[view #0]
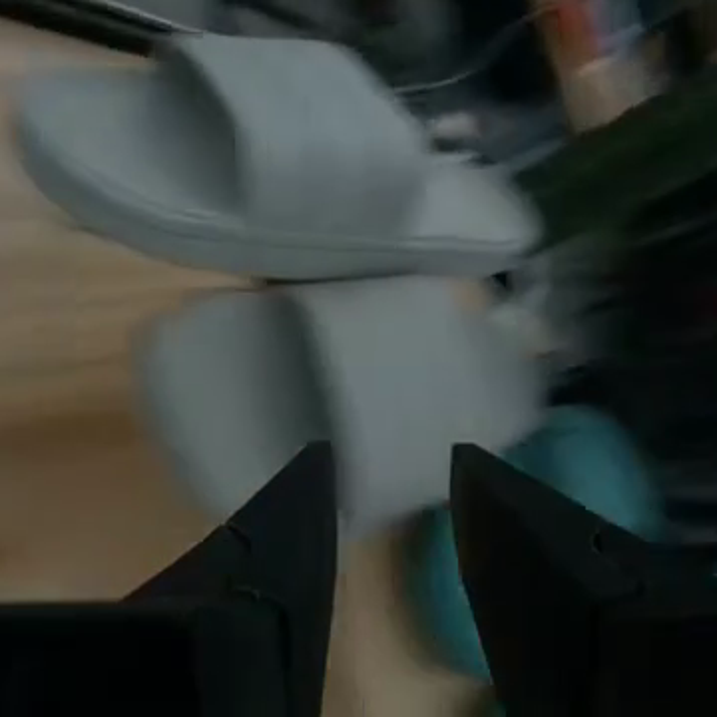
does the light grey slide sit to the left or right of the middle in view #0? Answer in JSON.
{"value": "left"}

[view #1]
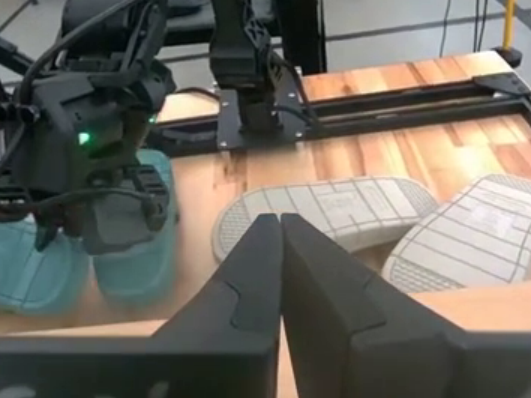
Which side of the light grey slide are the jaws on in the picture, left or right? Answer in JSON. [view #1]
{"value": "left"}

